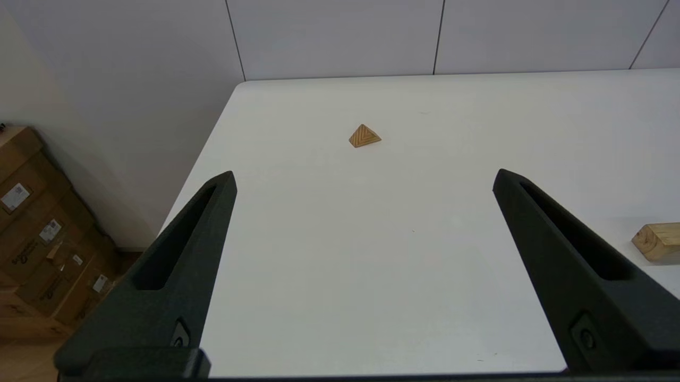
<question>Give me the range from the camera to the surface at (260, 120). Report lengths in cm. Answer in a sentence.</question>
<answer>The z-distance from the camera to the surface at (260, 120) is 60 centimeters.</answer>
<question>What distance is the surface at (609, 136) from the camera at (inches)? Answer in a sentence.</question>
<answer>The range from the camera to the surface at (609, 136) is 22 inches.</answer>
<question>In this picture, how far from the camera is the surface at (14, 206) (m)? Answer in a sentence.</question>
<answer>The range from the camera to the surface at (14, 206) is 0.84 meters.</answer>
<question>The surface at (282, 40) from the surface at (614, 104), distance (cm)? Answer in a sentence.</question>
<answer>The distance from the surface at (282, 40) to the surface at (614, 104) is 64 centimeters.</answer>
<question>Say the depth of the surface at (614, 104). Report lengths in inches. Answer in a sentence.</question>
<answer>Along the camera's viewing axis, the surface at (614, 104) is 25 inches out.</answer>
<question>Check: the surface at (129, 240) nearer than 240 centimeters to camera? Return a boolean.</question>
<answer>True</answer>
